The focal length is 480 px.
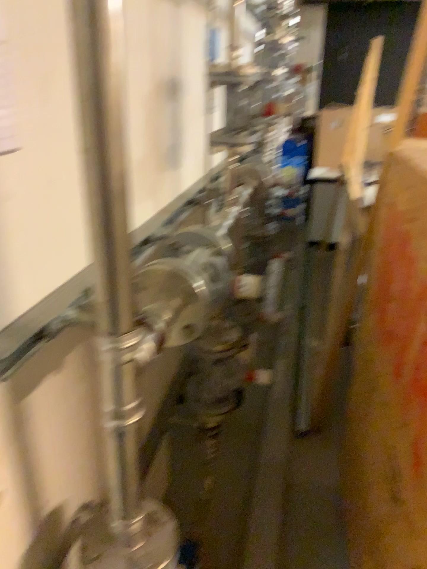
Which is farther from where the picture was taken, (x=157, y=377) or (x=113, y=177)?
(x=157, y=377)

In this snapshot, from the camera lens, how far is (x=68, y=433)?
0.99m

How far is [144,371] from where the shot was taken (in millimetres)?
1419

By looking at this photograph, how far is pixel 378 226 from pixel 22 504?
111cm

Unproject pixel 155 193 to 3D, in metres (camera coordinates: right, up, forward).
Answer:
(-0.17, 0.25, 1.42)

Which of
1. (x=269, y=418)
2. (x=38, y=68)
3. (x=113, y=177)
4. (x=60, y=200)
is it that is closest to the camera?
(x=113, y=177)

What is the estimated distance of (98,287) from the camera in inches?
28.3

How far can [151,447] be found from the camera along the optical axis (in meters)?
1.54

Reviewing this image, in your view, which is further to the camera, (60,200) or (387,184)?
(387,184)

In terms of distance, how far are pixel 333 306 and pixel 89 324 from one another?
1.47 metres

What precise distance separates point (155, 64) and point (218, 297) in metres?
0.77

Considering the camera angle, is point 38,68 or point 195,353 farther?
point 195,353

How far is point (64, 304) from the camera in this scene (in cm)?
82

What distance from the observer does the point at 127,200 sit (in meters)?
0.98

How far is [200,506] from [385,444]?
1088 mm

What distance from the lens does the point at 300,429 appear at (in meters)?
2.43

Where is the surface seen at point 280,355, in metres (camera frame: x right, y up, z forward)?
(0.40, -0.46, 2.82)

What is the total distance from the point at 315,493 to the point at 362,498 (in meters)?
0.82

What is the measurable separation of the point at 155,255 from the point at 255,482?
1.37 meters

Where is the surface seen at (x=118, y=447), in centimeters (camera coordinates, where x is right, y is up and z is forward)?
(-24, -43, 123)

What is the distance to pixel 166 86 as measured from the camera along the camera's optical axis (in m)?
1.50

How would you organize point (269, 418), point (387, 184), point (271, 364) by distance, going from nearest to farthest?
point (387, 184), point (269, 418), point (271, 364)

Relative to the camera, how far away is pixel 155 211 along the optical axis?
1436 millimetres
